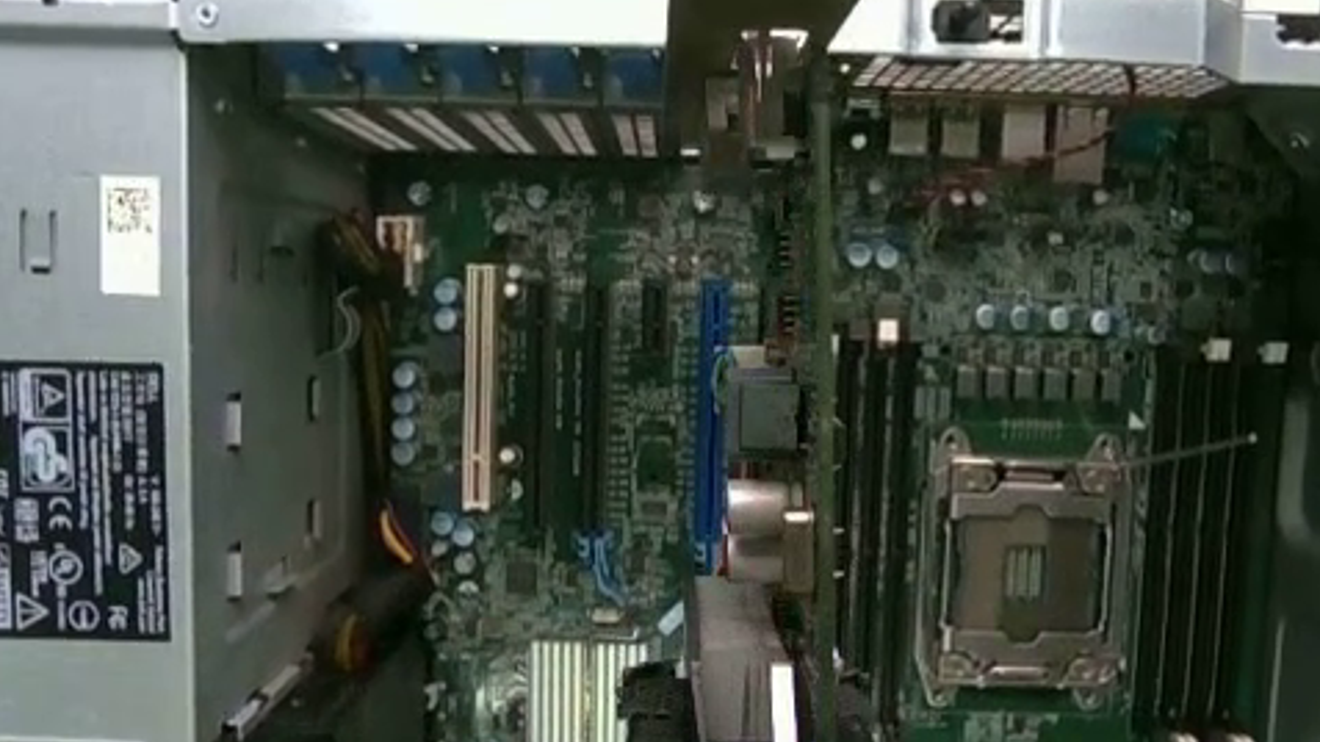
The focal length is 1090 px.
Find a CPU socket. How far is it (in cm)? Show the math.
Location: (1025, 538)
Endpoints: (1019, 688), (1028, 461)
Size in pixels = sqrt((1028 - 1019)^2 + (688 - 461)^2) = 227 px
Real size: about 8.3 cm
Depth = focal length * real size / size in pixels = 1090 * 8.3 / 227 = 39.9 cm
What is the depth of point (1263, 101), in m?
0.317
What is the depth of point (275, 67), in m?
0.270
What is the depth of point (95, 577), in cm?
24.7
